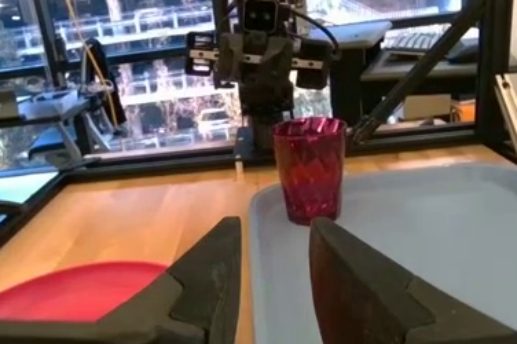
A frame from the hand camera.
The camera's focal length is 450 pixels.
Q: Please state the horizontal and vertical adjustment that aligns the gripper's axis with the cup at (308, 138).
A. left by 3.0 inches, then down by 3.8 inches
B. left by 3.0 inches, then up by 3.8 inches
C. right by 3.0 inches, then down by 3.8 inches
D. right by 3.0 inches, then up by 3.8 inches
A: C.
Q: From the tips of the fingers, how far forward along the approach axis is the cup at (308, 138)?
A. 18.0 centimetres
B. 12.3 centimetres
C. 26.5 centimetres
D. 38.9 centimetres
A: D.
